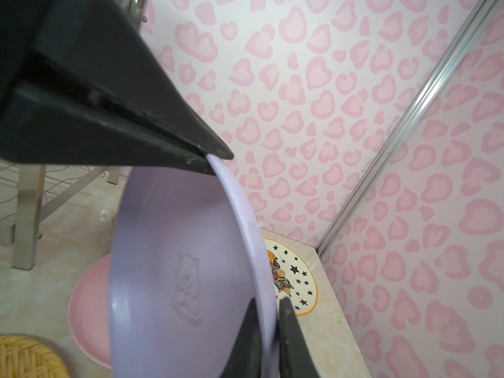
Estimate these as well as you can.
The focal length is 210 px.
1. Up or down from the gripper's aim in the wrist cam: how far to the yellow woven plate located at (22, 356)? Report lengths in m.
0.155 m down
2. Quick one: is the pink plate located at (89, 298) leftward of the tool tip? Write 1 for yes and 0 for no.
1
3. Along the direction of approach, how far does the yellow woven plate located at (22, 356) lie ahead of the tips? Report lengths in m.
roughly 0.060 m
4. What's the approach distance from the fingertips to the pink plate located at (89, 298)? Report lengths in m.
roughly 0.138 m
5. Which way is the yellow woven plate located at (22, 356) from the fingertips, left or right, and how far? Report lengths in m.
0.257 m to the left
